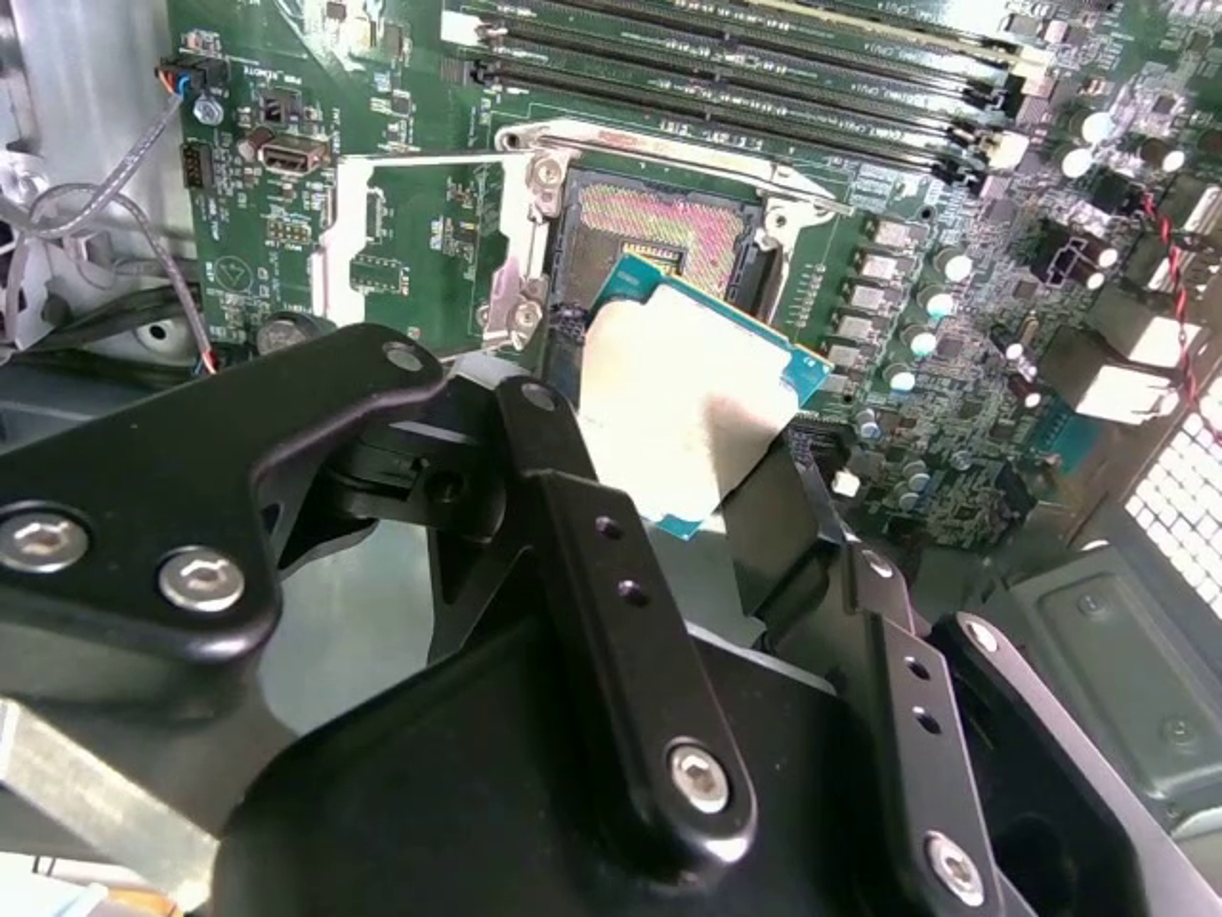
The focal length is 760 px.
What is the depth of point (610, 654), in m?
0.071
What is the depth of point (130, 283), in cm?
26.5
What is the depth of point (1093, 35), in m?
0.199
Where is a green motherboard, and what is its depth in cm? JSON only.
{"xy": [965, 138], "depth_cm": 21.0}
